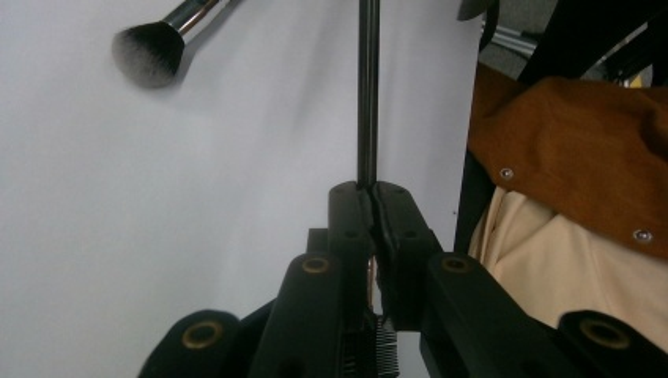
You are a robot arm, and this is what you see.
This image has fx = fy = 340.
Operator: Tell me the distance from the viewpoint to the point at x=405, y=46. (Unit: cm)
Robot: 25.5cm
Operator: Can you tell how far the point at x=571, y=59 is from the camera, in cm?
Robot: 33.6cm
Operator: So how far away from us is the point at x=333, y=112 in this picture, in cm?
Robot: 22.5cm
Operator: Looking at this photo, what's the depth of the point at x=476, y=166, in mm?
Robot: 289mm
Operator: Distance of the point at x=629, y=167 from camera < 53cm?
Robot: yes
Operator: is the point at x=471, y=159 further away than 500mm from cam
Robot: no
